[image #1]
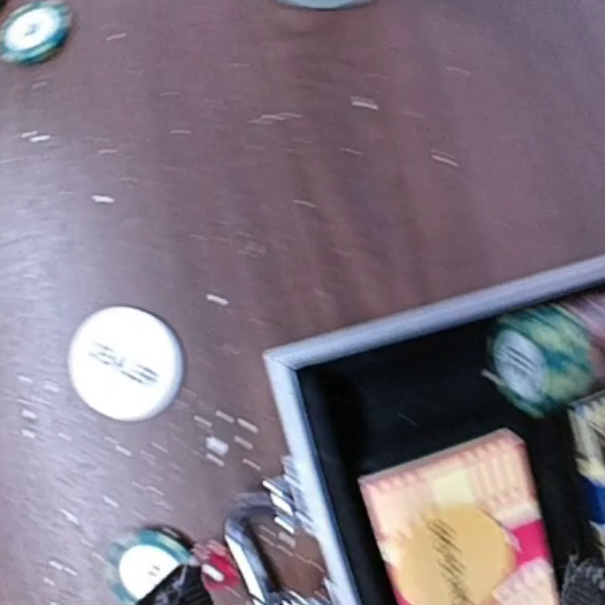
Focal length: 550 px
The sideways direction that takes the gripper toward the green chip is left.
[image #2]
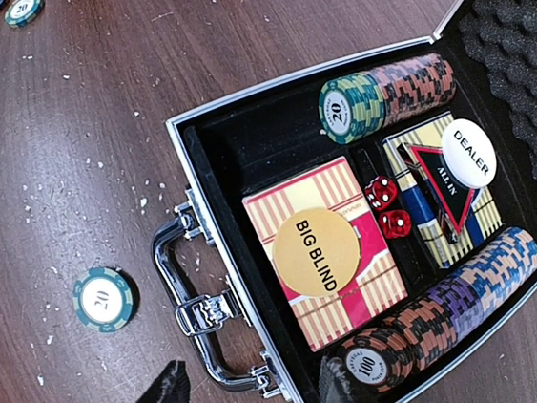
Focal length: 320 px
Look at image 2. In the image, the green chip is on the left.
